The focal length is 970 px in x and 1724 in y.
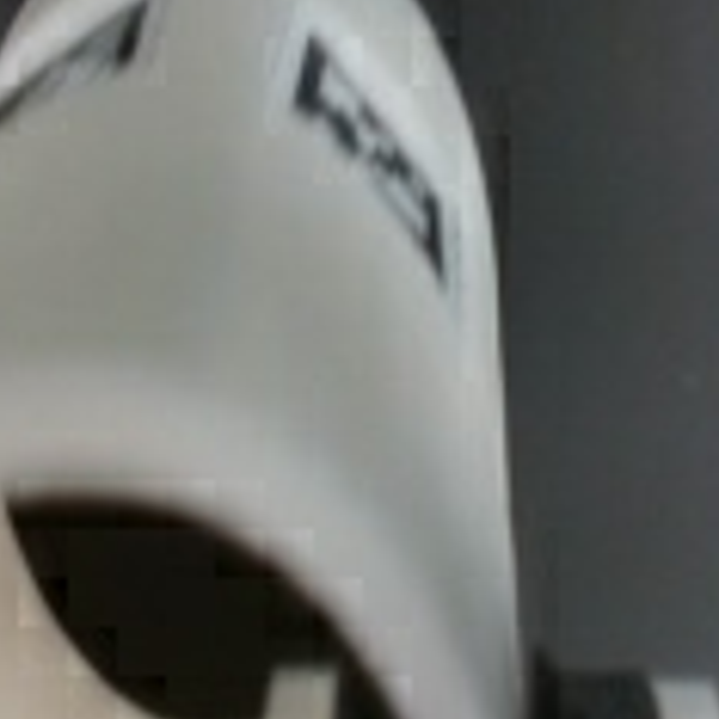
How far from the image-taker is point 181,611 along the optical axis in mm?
168

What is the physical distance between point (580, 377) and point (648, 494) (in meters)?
0.02

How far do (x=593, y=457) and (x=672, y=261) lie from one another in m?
0.02

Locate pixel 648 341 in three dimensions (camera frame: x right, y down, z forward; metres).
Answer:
(0.051, -0.002, 0.168)

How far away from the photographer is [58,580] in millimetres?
158

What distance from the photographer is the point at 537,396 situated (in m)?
0.17

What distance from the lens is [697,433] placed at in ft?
0.56

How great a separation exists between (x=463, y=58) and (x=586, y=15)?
2.1cm

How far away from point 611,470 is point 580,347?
1.4 cm

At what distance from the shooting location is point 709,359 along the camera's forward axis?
169mm

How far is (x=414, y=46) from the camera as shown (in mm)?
109

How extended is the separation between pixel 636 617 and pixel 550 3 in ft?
0.21

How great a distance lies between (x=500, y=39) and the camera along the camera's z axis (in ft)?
0.52

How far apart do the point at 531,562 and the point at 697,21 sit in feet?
0.20

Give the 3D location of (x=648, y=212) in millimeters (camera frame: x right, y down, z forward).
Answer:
(50, -14, 164)

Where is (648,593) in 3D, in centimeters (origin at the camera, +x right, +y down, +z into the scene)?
(5.3, 2.4, 17.6)

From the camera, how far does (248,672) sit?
16.4 centimetres

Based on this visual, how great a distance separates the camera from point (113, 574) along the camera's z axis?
16.6cm
